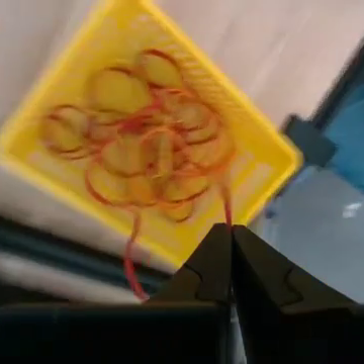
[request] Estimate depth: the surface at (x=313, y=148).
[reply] That's 27.4 centimeters.
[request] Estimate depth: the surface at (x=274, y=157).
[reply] That's 22.7 centimeters.
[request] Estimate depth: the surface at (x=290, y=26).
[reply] That's 23.7 centimeters.
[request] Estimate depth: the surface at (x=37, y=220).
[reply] That's 25.0 centimeters.
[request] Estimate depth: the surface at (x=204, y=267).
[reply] That's 7.4 centimeters.
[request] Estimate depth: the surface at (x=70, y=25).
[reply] That's 20.7 centimeters.
